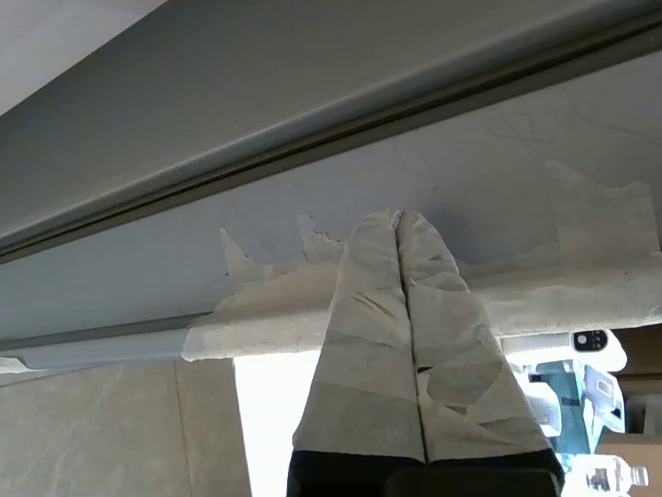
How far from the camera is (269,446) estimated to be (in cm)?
153.7

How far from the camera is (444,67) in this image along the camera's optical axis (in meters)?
0.13

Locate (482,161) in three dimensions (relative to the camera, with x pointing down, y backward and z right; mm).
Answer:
(-24, -140, 43)

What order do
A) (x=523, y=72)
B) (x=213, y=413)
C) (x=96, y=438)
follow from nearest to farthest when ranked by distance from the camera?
(x=523, y=72)
(x=96, y=438)
(x=213, y=413)

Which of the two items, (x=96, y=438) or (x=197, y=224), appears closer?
(x=197, y=224)

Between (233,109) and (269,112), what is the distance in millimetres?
16

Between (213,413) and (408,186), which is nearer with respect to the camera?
(408,186)

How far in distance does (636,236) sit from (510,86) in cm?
5.1

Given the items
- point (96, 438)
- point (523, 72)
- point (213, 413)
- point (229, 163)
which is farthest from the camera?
point (213, 413)

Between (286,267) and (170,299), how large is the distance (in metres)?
0.06

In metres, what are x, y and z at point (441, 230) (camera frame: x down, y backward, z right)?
(-0.005, -0.141, 0.031)

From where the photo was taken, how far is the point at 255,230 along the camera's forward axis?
0.18 metres

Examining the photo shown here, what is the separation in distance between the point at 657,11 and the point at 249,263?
5.52 inches

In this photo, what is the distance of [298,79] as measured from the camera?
0.16 metres

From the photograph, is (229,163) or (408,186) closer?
(408,186)

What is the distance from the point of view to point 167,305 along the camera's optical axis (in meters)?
0.21

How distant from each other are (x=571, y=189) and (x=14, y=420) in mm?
1192

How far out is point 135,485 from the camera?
1.18 meters

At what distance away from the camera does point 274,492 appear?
150.9 cm

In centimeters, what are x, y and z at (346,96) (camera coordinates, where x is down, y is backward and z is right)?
(-4.5, -14.9, 0.4)

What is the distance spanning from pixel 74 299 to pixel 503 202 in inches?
8.29

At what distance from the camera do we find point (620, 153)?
122 mm

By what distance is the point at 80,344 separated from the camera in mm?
246
